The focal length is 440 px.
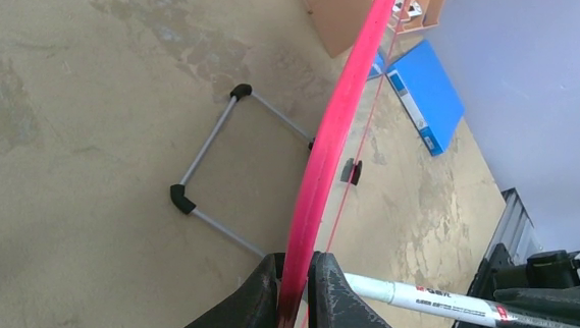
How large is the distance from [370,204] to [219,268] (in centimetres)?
23.9

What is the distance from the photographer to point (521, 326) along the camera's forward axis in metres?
0.17

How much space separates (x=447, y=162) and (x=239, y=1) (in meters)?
0.43

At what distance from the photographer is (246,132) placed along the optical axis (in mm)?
434

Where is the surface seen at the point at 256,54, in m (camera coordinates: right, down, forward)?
(-0.035, -0.117, 0.485)

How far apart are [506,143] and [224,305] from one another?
2.905ft

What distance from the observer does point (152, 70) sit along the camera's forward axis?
38.5 centimetres

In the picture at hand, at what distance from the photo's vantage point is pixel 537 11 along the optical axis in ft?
2.45

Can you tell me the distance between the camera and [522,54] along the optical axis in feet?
2.57

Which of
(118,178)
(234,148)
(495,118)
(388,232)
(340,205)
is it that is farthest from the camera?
(495,118)

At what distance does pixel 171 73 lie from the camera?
397 millimetres

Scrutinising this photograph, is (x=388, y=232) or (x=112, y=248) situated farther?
(x=388, y=232)

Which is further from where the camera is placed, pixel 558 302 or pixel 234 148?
pixel 234 148

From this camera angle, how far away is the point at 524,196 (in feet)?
2.87

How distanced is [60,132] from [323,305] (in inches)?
10.89

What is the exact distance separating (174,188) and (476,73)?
2.294ft

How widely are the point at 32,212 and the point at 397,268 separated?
391mm

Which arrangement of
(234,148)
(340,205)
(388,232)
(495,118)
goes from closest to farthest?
(234,148) < (340,205) < (388,232) < (495,118)

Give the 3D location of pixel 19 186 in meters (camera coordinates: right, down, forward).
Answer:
(-0.168, 0.015, 0.285)

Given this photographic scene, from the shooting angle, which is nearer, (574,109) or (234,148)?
(234,148)

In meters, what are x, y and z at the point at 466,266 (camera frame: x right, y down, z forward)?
(0.273, 0.158, 0.648)

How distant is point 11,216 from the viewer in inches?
10.84

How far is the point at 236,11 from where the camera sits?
488 millimetres
